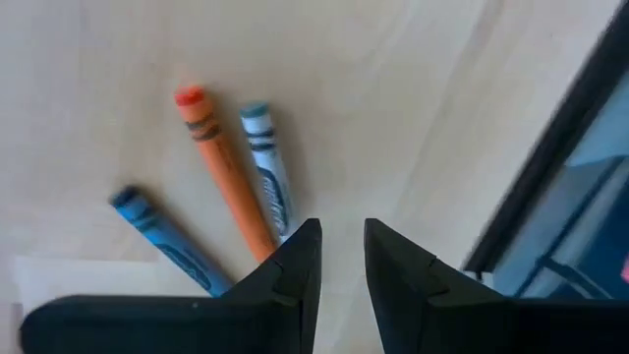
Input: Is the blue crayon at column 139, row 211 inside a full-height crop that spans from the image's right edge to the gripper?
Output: No
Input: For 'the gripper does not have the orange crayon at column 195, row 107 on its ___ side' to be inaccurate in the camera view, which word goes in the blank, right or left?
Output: Left
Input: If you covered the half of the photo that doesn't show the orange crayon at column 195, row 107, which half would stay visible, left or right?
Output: Left
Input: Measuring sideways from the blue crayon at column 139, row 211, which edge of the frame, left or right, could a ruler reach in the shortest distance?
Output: Left
